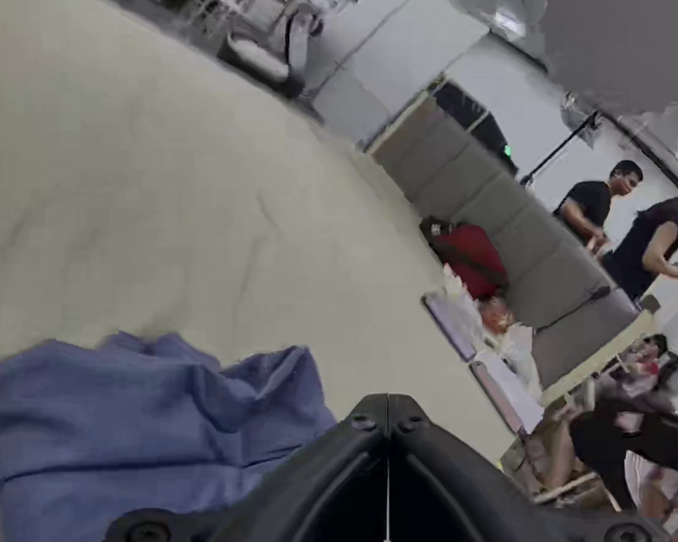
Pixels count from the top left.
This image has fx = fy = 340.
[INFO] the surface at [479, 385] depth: 23 in.
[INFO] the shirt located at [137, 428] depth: 7 in.
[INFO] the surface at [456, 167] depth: 44 in.
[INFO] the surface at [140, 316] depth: 9 in.
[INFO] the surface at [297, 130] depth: 35 in.
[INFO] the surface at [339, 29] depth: 126 in.
